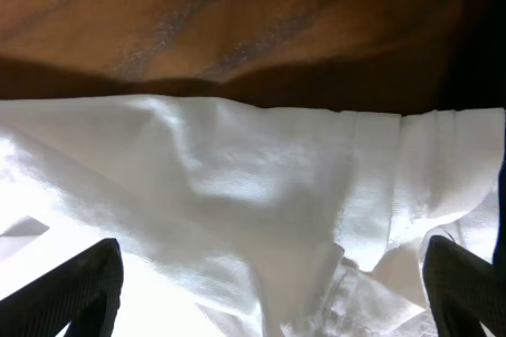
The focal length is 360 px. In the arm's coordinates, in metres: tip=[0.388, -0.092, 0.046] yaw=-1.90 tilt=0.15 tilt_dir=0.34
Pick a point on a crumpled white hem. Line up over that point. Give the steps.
Crumpled white hem: pixel (250, 192)
Where the gripper would land: (281, 196)
Offset right in the image ≈ -0.012 m
Offset up in the image ≈ 0.000 m
Image right, in the arm's axes = (cos(yaw), sin(yaw)) = (cos(-1.90), sin(-1.90)) = (-0.323, -0.946)
Image up, in the arm's axes = (-sin(yaw), cos(yaw)) = (0.946, -0.323)
Move = offset right · image right + offset up · image up = -0.012 · (-0.323, -0.946) + 0.000 · (0.946, -0.323) = (0.004, 0.011) m
New position = tip + move = (0.388, -0.092) + (0.004, 0.011) = (0.392, -0.081) m
Distance to move = √(0.004² + 0.011²) = 0.012 m
Lined up before moving (within 0.02 m)? 0.012 < 0.02, so yes
